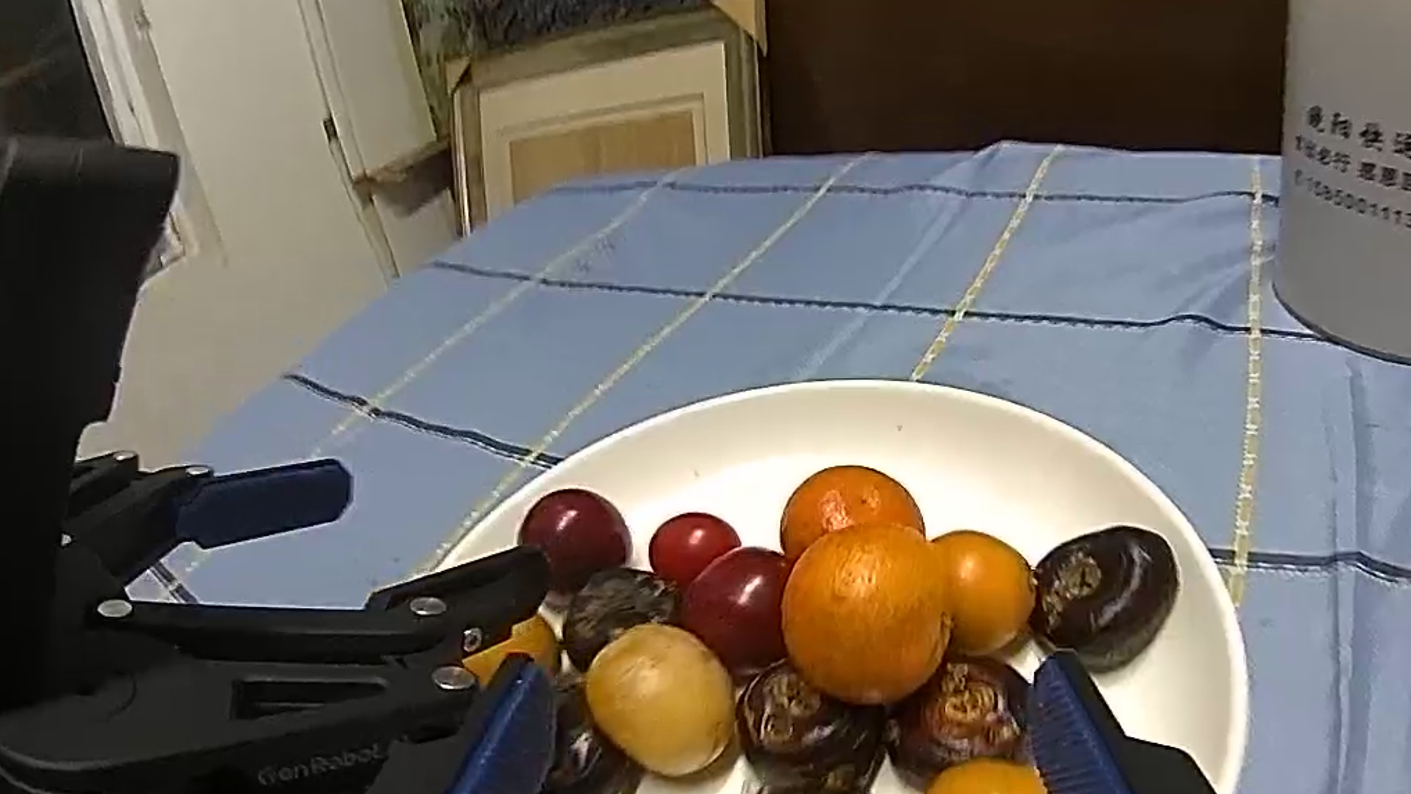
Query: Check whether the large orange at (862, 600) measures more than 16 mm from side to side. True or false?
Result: True
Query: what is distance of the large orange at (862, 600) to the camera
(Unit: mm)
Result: 198 mm
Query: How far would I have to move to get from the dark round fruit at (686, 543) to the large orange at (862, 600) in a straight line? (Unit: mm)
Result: 94 mm
